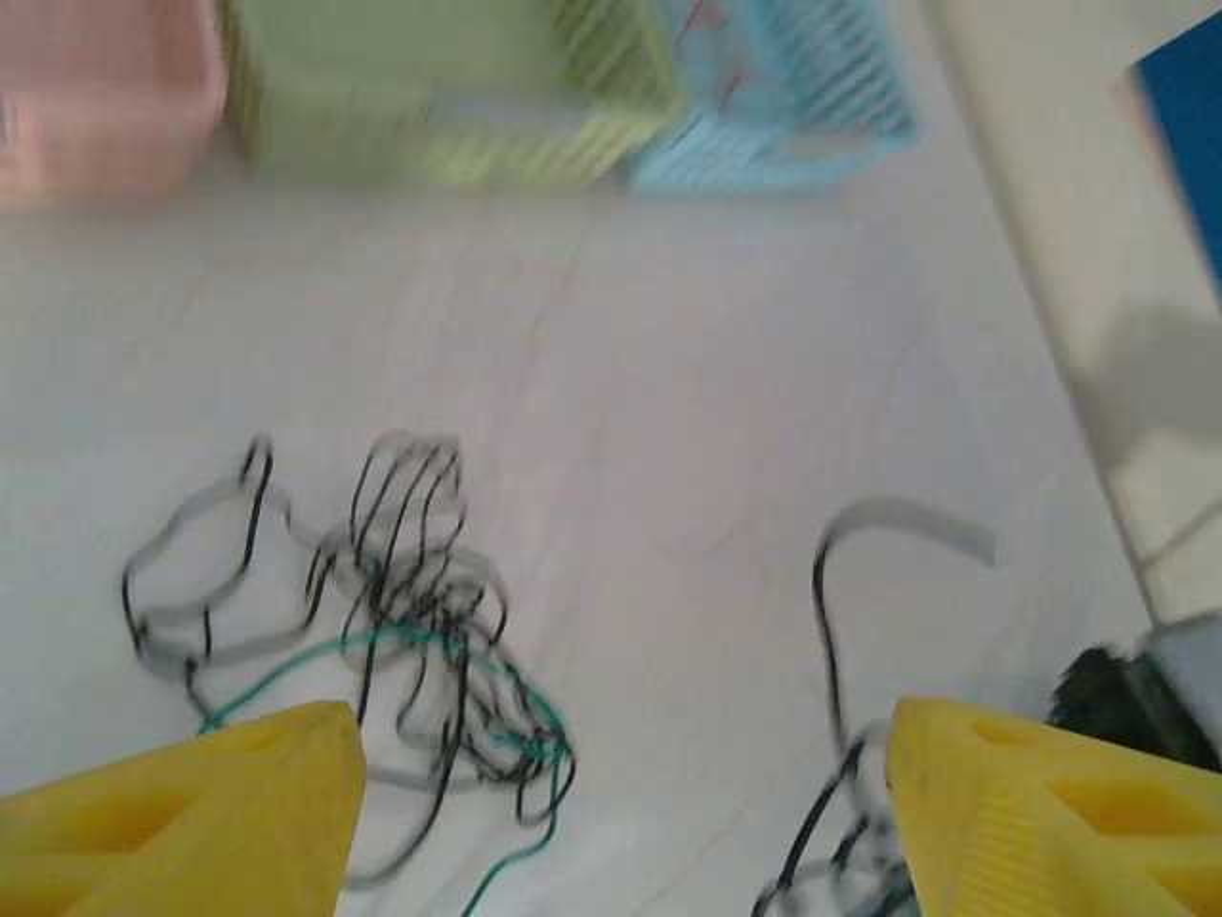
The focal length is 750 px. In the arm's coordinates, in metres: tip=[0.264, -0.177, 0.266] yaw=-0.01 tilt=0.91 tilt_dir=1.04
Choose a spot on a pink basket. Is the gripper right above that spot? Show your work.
Pink basket: pixel (96, 142)
Going straight down, the gripper lands at: (285, 711)
Error right in the image: about -0.094 m
Error up in the image: about 0.191 m
Image right, in the arm's axes = (cos(yaw), sin(yaw)) = (cos(-0.01), sin(-0.01)) = (1.000, -0.010)
Image up, in the arm's axes = (-sin(yaw), cos(yaw)) = (0.010, 1.000)
Move = error right * image right + error up * image up = -0.094 * (1.000, -0.010) + 0.191 * (0.010, 1.000) = (-0.092, 0.192) m
Goal = tip + move = (0.264, -0.177) + (-0.092, 0.192) = (0.172, 0.015) m
Distance to move = sqrt((-0.092)^2 + 0.192^2) = 0.213 m
Lined up (within 0.02 m)? 0.213 >= 0.02, so no
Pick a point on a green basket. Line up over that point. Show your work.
Green basket: pixel (413, 90)
Going straight down, the gripper lands at: (285, 711)
Error right in the image: about 0.008 m
Error up in the image: about 0.240 m
Image right, in the arm's axes = (cos(yaw), sin(yaw)) = (cos(-0.01), sin(-0.01)) = (1.000, -0.010)
Image up, in the arm's axes = (-sin(yaw), cos(yaw)) = (0.010, 1.000)
Move = error right * image right + error up * image up = 0.008 * (1.000, -0.010) + 0.240 * (0.010, 1.000) = (0.010, 0.240) m
Goal = tip + move = (0.264, -0.177) + (0.010, 0.240) = (0.274, 0.063) m
Distance to move = sqrt(0.010^2 + 0.240^2) = 0.240 m
Lined up already (within 0.02 m)? 0.240 >= 0.02, so no
